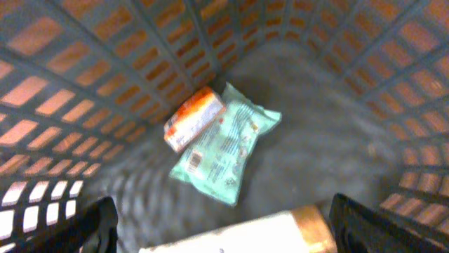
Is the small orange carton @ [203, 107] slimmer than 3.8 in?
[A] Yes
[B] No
A
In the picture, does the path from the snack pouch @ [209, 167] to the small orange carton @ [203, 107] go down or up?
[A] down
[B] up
B
